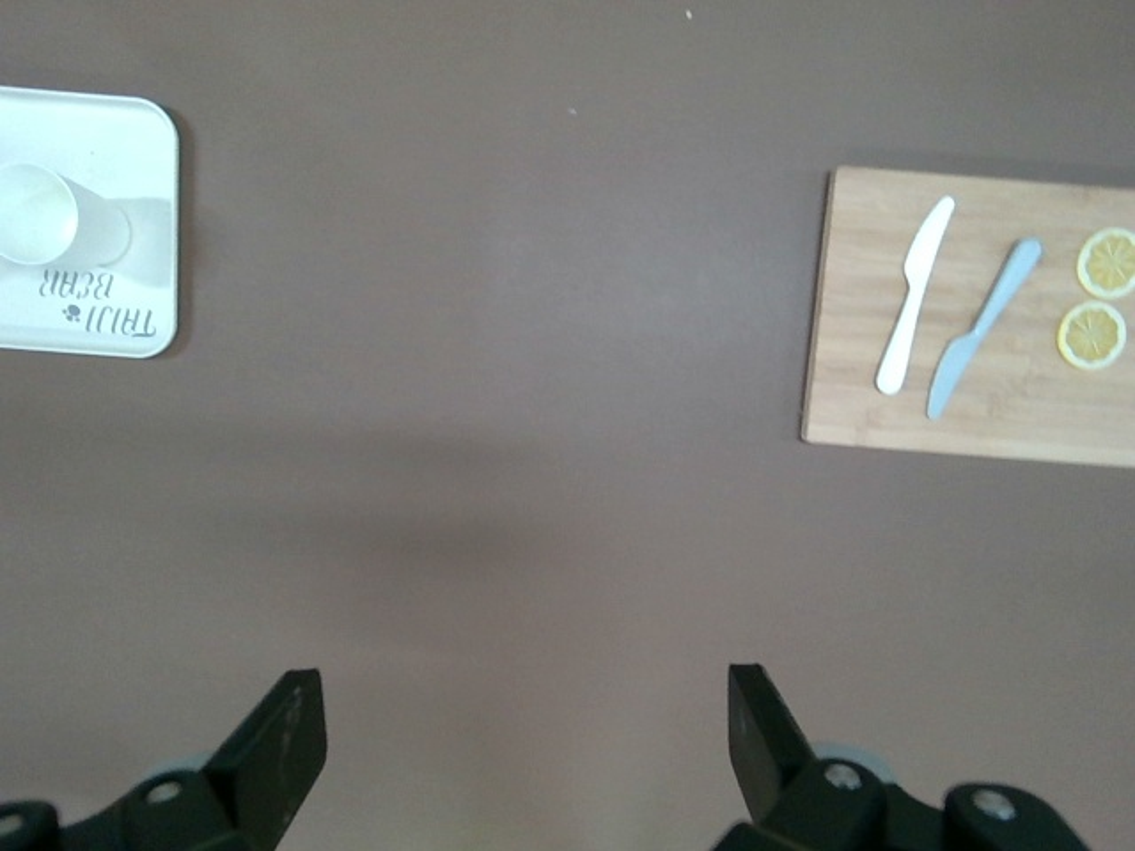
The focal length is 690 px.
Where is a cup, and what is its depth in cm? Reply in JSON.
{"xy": [57, 222], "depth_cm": 57.8}
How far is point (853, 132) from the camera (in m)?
0.59
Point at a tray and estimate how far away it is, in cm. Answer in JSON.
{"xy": [112, 142], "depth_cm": 58.8}
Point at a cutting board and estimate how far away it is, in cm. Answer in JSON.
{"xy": [1022, 403], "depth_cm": 60.3}
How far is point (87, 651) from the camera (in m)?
0.64
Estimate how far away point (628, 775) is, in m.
0.66
